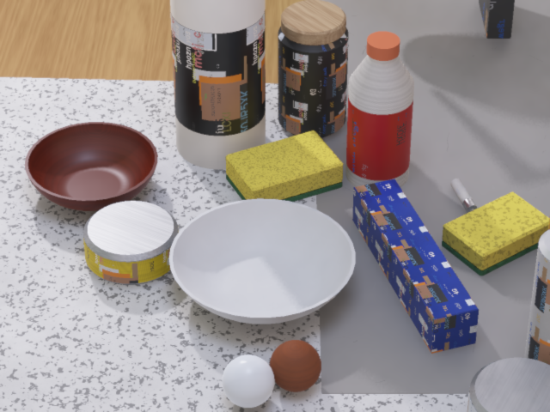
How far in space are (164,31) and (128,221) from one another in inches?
62.35

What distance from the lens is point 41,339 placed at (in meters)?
1.468

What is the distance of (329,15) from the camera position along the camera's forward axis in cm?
164.4

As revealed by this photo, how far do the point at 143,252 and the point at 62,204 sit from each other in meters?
0.117

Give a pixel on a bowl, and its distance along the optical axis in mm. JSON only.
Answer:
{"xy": [262, 260], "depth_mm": 1544}

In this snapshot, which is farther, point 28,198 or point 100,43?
point 100,43

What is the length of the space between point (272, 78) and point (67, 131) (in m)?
1.335

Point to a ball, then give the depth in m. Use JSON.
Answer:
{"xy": [296, 366], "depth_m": 1.390}

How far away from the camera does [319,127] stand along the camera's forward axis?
1.684 metres

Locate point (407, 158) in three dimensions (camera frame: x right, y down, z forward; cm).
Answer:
(12.6, -4.5, 162.5)

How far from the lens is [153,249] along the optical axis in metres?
1.509

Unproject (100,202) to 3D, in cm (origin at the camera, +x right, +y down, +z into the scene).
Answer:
(-15.9, -0.3, 156.9)

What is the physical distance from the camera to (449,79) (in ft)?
5.848

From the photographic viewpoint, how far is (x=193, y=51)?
1.582 meters

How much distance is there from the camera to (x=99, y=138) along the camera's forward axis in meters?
1.663

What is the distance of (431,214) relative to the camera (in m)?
1.604

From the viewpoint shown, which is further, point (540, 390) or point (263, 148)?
point (263, 148)

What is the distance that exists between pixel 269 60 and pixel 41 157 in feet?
4.618

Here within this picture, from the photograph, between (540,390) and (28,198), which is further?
(28,198)
